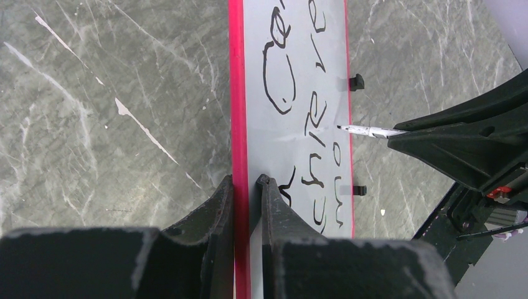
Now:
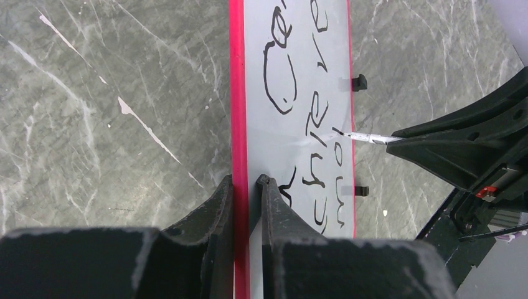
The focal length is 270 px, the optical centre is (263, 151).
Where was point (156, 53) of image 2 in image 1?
[153, 53]
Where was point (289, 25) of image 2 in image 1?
[288, 26]
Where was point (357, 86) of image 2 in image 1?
[354, 86]
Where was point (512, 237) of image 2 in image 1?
[508, 235]
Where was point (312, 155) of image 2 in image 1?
[311, 155]
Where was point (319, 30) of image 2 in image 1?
[317, 30]
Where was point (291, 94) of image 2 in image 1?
[290, 94]
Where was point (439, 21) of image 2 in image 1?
[435, 21]
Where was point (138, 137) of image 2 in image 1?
[135, 138]
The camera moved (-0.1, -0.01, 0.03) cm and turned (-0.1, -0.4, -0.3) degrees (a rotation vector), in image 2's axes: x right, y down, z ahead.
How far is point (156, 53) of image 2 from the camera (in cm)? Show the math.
Same point in image 1: (153, 53)
Lens distortion: small
With the camera's turn undone = (153, 53) rotated by (0.1, 0.4, 0.3) degrees = (156, 52)
Shift in y = 52 − 53 = -1 px, too small to triangulate
Estimated depth ≈ 31.4 cm
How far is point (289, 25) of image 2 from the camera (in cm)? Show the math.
Same point in image 1: (288, 26)
Lens distortion: small
With the camera's turn undone = (288, 26) rotated by (0.1, 0.4, 0.3) degrees = (291, 25)
Shift in x = 291 − 289 = 2 px, too small to triangulate
Estimated depth ≈ 18.4 cm
